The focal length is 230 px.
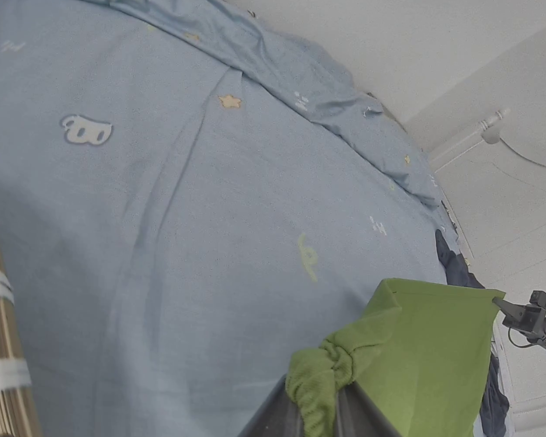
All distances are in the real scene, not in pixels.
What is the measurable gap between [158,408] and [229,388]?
4.8 centimetres

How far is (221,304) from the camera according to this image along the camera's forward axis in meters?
0.16

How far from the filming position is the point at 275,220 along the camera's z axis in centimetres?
23.5

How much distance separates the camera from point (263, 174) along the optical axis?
26.3 centimetres

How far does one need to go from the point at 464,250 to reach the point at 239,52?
1086mm

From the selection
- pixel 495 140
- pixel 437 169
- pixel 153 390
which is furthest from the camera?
pixel 437 169

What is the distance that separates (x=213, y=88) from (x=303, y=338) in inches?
13.12

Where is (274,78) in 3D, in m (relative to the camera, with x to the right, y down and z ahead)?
(-0.006, -0.264, 0.401)

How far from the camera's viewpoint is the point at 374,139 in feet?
1.71

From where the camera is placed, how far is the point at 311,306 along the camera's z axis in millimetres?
199

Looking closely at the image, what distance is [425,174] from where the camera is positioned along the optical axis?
65.1cm

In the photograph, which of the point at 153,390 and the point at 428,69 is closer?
the point at 153,390

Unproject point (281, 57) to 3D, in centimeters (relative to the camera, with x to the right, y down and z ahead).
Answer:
(0.4, -31.9, 40.9)

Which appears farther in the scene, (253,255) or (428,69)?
(428,69)

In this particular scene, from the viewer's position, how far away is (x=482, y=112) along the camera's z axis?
0.93 meters

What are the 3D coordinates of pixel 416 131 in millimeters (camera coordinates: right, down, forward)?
(982, -662, 1385)

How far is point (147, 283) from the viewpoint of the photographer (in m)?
0.14

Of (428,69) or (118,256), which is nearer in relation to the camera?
(118,256)

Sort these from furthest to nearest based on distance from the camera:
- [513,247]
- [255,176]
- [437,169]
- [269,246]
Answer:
[437,169], [513,247], [255,176], [269,246]

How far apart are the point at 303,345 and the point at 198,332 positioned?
89 mm

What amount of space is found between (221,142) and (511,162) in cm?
122.5

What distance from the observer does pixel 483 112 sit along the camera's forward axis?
922 millimetres

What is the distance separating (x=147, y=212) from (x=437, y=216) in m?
0.90
